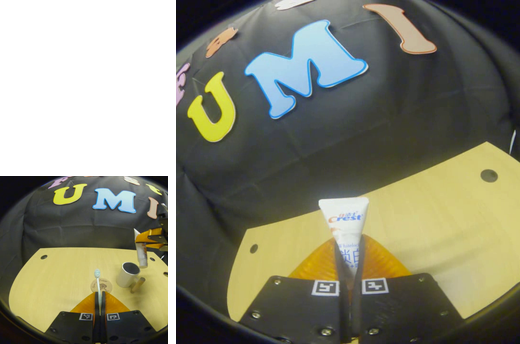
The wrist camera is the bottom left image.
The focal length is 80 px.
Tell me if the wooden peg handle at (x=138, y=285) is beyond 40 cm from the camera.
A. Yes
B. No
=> B
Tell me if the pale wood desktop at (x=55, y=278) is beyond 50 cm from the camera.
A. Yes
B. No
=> B
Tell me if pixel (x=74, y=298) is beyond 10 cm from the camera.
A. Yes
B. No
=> A
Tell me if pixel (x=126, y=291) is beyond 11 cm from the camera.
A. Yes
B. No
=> A
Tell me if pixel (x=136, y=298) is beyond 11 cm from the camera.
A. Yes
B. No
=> A
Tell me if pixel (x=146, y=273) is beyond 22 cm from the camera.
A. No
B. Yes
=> B
